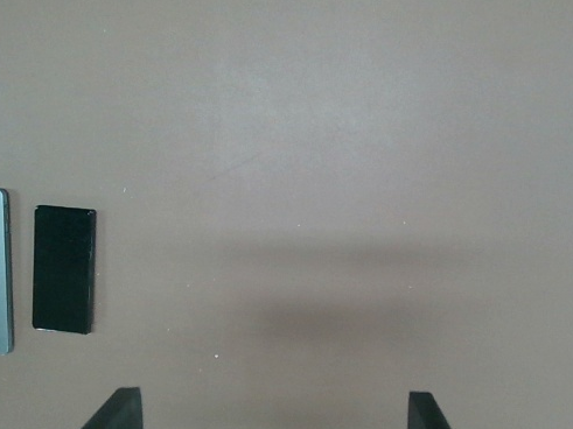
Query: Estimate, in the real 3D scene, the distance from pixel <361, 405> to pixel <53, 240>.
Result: approximately 43.6 centimeters
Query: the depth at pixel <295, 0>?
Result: approximately 52.5 centimeters
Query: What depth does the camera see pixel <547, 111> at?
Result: approximately 51.6 centimeters
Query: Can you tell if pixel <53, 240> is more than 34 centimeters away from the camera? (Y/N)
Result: Y
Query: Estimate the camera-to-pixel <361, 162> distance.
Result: approximately 53.6 centimeters
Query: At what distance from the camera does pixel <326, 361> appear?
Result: approximately 56.3 centimeters
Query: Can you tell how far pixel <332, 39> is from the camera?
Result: approximately 52.6 centimeters
